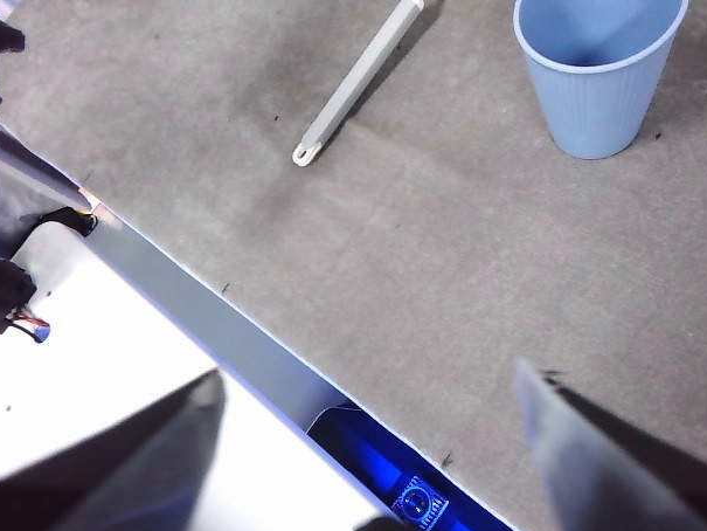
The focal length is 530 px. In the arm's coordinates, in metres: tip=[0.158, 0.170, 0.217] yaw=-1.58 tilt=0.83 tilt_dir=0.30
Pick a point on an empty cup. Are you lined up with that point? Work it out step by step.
Empty cup: at (600, 73)
Spot straight below the gripper: (483, 457)
Gap right in the image ~ 0.083 m
Gap up in the image ~ 0.167 m
Image right, in the arm's axes = (cos(yaw), sin(yaw)) = (cos(-1.58), sin(-1.58)) = (-0.009, -1.000)
Image up, in the arm's axes = (-sin(yaw), cos(yaw)) = (1.000, -0.009)
Move = gap right * image right + gap up * image up = 0.083 * (-0.009, -1.000) + 0.167 * (1.000, -0.009) = (0.166, -0.085) m
Goal = tip + move = (0.158, 0.170) + (0.166, -0.085) = (0.324, 0.085) m
Distance to move = sqrt(0.166**2 + (-0.085)**2) = 0.186 m
Lined up (within 0.02 m)? 0.186 >= 0.02, so no
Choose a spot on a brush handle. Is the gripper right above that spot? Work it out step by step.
Brush handle: at (357, 82)
Spot straight below the gripper: (483, 457)
Gap right in the image ~ -0.078 m
Gap up in the image ~ 0.290 m
Image right, in the arm's axes = (cos(yaw), sin(yaw)) = (cos(-1.58), sin(-1.58)) = (-0.009, -1.000)
Image up, in the arm's axes = (-sin(yaw), cos(yaw)) = (1.000, -0.009)
Move = gap right * image right + gap up * image up = -0.078 * (-0.009, -1.000) + 0.290 * (1.000, -0.009) = (0.291, 0.075) m
Goal = tip + move = (0.158, 0.170) + (0.291, 0.075) = (0.449, 0.245) m
Distance to move = sqrt(0.291**2 + 0.075**2) = 0.301 m
Lined up (within 0.02 m)? 0.301 >= 0.02, so no
